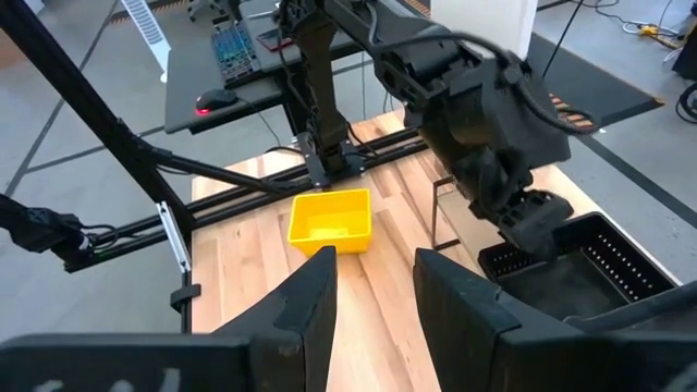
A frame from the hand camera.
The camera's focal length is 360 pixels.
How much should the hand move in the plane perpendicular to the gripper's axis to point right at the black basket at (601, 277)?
right by 30.2 cm; down by 18.5 cm
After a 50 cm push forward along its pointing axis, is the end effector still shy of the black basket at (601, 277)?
no
